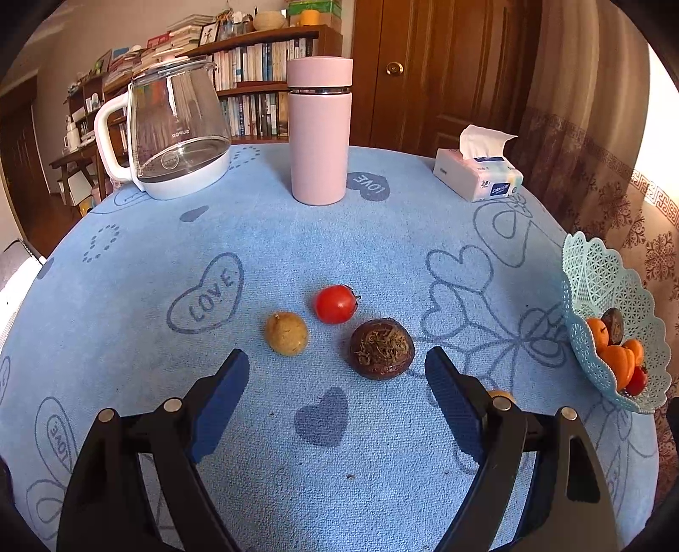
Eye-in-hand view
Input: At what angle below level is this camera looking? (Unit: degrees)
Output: 47
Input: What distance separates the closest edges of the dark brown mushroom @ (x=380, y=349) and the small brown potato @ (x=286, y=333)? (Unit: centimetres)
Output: 3
